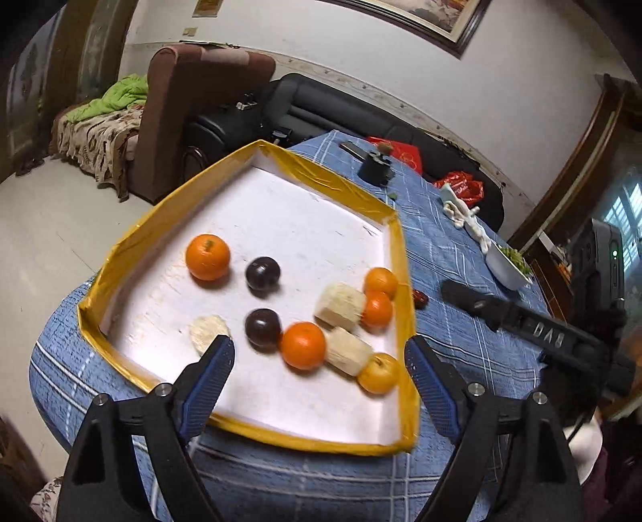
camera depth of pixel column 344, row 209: 13.8 in
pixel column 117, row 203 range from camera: 42.1 in
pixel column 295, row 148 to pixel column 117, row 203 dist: 52.5 in
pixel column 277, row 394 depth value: 5.9 in
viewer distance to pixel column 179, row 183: 48.4 in
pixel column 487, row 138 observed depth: 51.0 in
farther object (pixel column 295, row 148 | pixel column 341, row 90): pixel column 341, row 90
